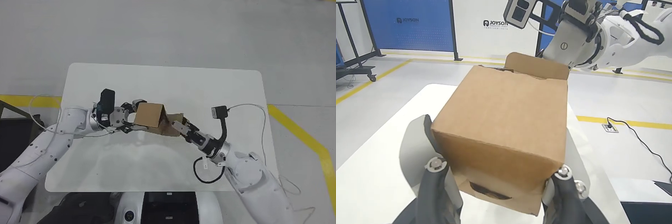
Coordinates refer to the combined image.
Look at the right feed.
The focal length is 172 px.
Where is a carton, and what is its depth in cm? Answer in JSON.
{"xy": [504, 123], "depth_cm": 9.8}
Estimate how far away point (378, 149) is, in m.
0.400
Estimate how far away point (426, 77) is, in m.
2.420
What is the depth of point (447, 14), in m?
2.696
